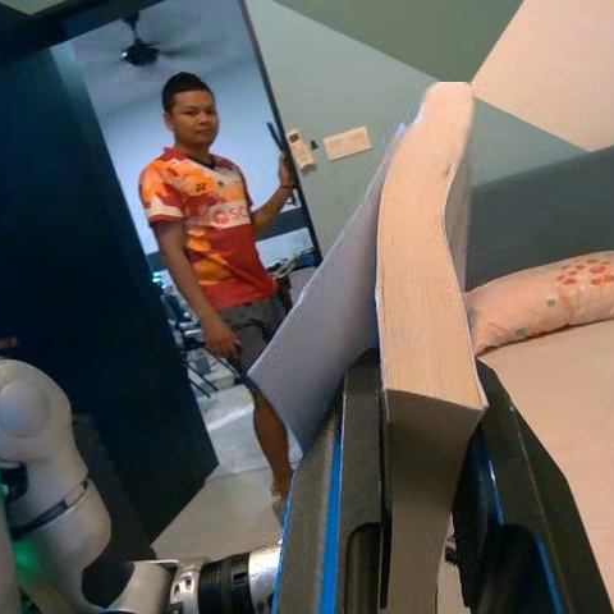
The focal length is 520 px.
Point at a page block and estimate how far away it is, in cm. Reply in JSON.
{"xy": [422, 283], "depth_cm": 8.6}
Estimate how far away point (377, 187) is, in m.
0.108
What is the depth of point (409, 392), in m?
0.071
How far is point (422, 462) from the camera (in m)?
0.077
